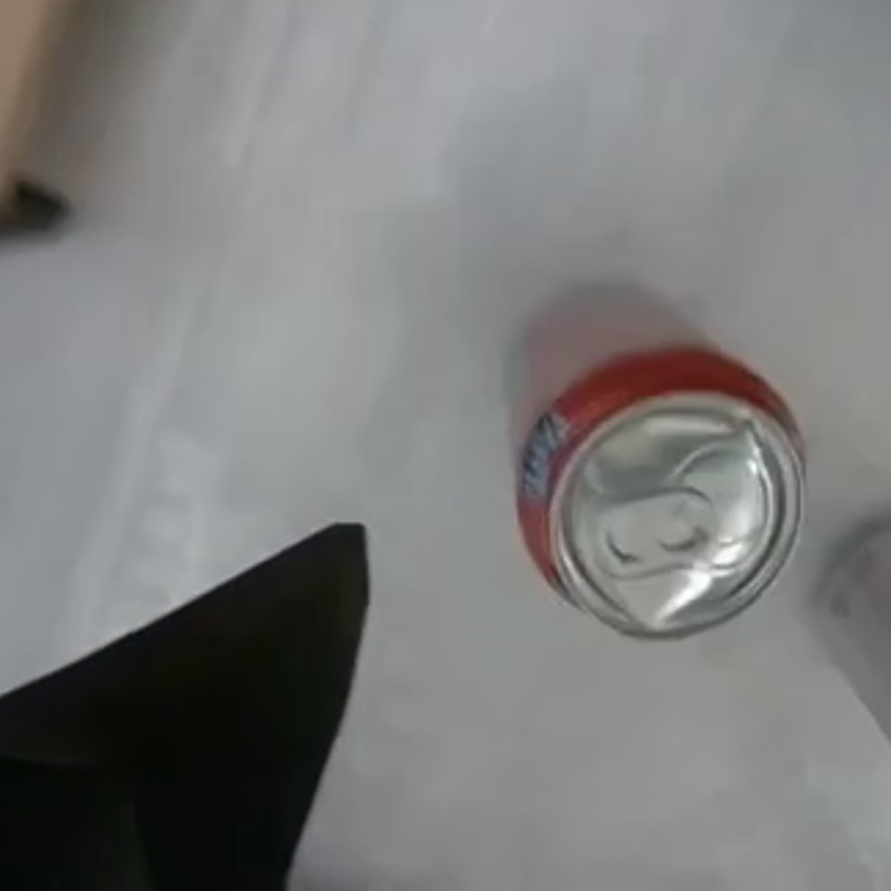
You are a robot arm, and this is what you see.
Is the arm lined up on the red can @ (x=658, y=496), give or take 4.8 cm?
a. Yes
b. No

a.

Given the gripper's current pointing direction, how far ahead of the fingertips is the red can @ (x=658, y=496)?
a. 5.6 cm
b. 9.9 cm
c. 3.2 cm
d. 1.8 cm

a.

